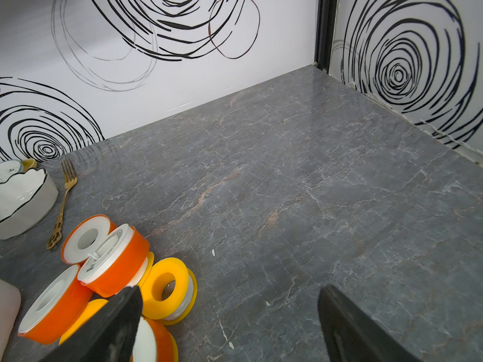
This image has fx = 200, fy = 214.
Suppose the orange spool at pixel (111,269) gets nudged to the right in the picture; would it end up more centred?
Yes.
With columns numbered from the right edge, is the column shift that would bring the orange-flanged sealing tape spool at pixel (59,306) to the centre negative or positive?
Negative.
